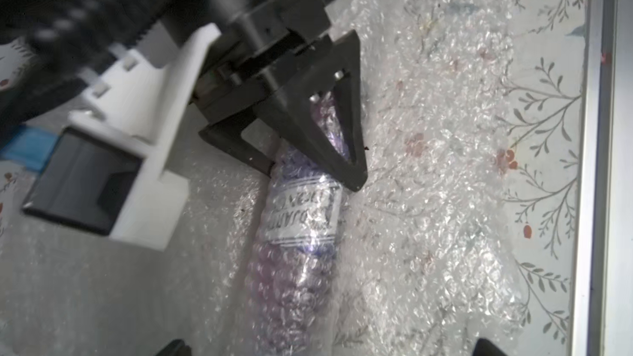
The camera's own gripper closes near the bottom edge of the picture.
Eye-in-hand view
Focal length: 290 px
Please say if the aluminium rail at (628, 201) is on the left or right of the tool.

right

How much approach distance remains between the fingertips and the aluminium rail at (628, 201)?

roughly 0.110 m

